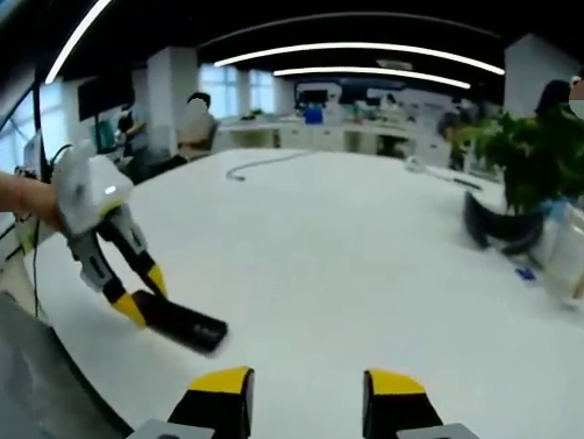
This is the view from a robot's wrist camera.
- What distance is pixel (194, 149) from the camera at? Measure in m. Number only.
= 2.210
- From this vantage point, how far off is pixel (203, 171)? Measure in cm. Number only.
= 88.9
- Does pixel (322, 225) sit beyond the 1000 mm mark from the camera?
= No
